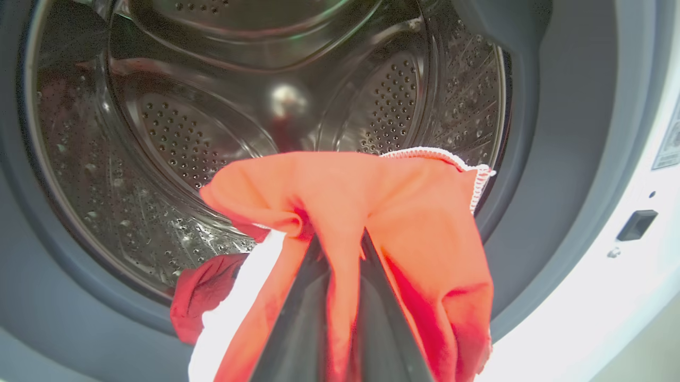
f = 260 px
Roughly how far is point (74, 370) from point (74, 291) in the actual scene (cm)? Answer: approx. 6.0 cm
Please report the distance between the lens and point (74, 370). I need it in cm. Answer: approx. 14.5 cm
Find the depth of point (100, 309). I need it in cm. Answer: approx. 18.9 cm
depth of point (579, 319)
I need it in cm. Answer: approx. 18.2 cm
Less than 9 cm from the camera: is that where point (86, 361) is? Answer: no
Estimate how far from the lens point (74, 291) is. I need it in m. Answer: approx. 0.180 m
